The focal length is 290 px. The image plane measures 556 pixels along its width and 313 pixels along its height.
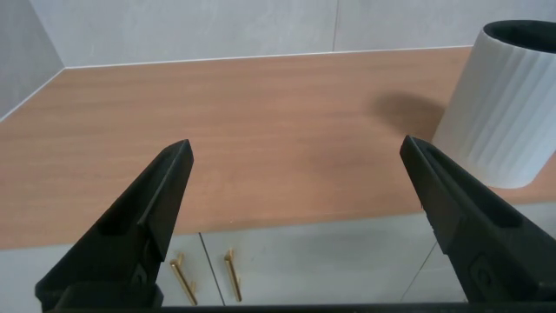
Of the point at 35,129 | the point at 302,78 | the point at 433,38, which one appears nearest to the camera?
the point at 35,129

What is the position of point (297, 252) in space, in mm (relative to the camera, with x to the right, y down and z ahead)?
(31, 153, 458)

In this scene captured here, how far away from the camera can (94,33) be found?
0.736m

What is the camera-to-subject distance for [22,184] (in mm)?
431

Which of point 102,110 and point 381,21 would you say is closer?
point 102,110

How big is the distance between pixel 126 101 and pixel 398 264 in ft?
2.226

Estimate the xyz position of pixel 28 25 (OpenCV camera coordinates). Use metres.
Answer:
(-0.607, -0.322, 0.668)

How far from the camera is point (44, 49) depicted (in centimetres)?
71.3

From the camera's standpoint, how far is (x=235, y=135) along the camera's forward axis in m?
0.528

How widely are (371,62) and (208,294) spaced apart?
729 millimetres

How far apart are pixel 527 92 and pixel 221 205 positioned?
1.368 ft

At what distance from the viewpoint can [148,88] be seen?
0.683 metres

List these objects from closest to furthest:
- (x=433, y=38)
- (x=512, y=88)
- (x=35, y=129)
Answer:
(x=512, y=88), (x=35, y=129), (x=433, y=38)

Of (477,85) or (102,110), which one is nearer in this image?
(477,85)

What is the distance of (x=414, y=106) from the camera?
0.612 m

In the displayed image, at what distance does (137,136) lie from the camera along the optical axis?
1.727 ft

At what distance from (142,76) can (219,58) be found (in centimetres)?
22.1

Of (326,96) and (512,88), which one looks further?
(326,96)

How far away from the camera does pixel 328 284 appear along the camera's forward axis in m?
0.570

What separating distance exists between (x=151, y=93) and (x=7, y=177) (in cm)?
31.9

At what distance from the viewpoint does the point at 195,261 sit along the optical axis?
432 millimetres

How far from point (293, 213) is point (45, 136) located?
0.504m

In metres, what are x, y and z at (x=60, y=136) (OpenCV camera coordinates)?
(-0.419, -0.044, 0.530)
